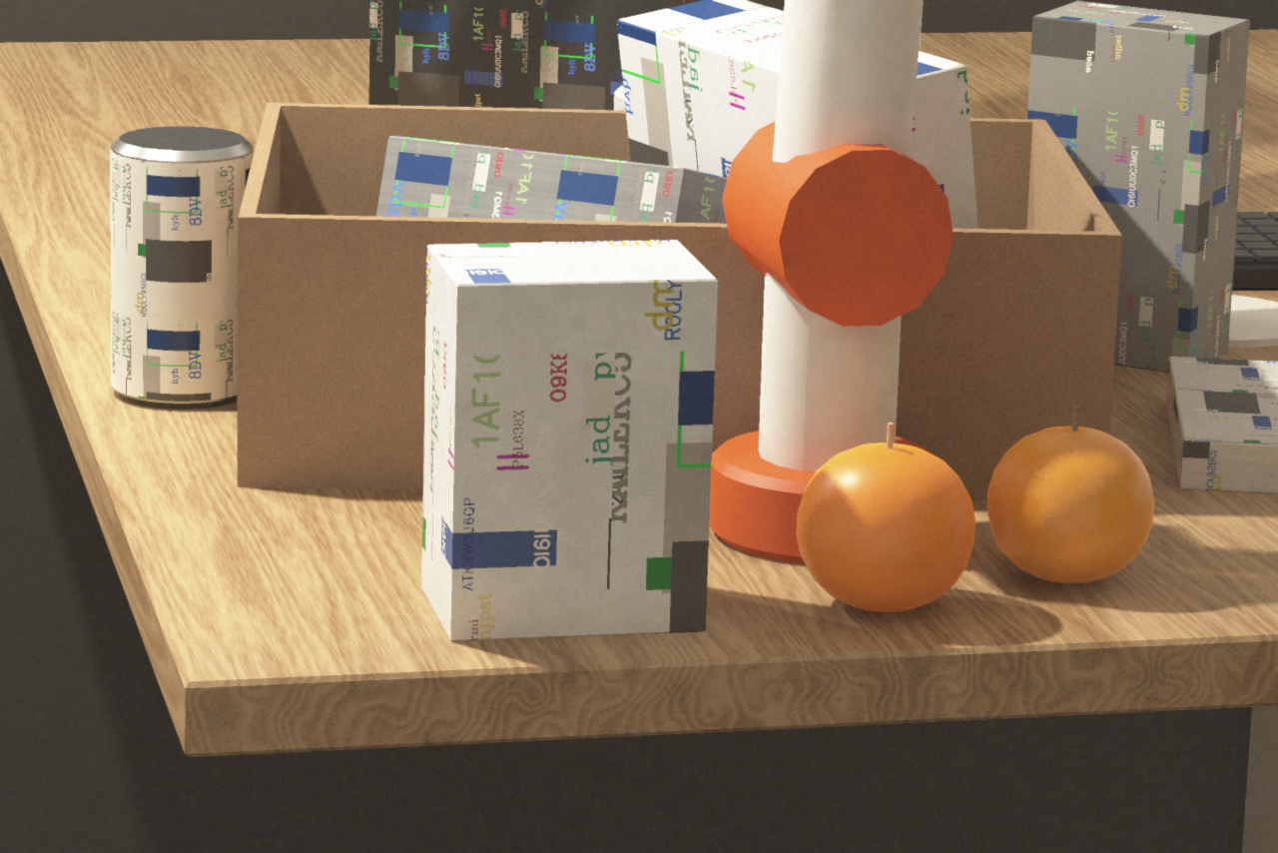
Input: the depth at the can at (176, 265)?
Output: ~1.97 m
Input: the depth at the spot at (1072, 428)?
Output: ~1.76 m
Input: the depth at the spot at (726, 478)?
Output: ~1.80 m
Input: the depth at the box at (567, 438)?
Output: ~1.66 m
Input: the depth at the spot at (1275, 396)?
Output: ~1.99 m
